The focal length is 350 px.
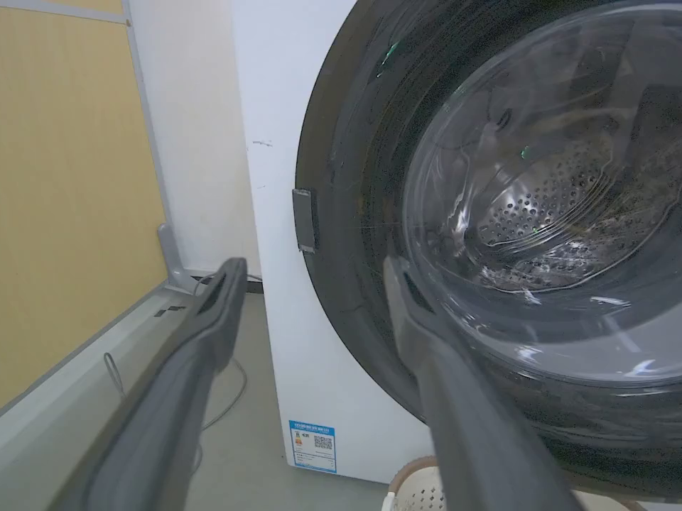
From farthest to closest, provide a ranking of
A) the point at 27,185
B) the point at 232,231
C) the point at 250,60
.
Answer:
1. the point at 232,231
2. the point at 27,185
3. the point at 250,60

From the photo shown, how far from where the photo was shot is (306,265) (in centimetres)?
35.4

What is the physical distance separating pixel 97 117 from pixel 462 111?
32.52 inches

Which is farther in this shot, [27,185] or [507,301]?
[27,185]

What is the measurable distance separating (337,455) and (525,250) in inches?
15.53

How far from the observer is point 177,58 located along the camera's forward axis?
83.2cm

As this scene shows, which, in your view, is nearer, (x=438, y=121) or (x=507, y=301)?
(x=438, y=121)

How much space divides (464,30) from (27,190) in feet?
2.58

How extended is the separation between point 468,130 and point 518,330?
225 mm

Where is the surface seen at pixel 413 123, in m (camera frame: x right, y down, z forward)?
(0.061, -0.114, 0.299)

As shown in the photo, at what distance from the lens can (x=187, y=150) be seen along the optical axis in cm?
93.5

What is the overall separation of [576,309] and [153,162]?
101.4cm

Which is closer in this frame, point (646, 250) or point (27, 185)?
point (646, 250)

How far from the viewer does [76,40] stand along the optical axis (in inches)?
26.45

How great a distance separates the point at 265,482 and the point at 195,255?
28.55 inches

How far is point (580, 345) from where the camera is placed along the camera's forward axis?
1.258 ft

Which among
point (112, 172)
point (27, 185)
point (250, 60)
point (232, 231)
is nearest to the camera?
point (250, 60)

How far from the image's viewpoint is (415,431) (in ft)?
1.54

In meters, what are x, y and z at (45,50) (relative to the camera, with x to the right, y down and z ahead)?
(-0.579, -0.402, 0.612)

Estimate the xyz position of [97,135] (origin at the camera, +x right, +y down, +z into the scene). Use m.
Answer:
(-0.565, -0.278, 0.756)

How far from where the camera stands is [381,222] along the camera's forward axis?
34.1cm

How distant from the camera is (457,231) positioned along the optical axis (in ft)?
1.26

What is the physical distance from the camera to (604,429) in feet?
1.20
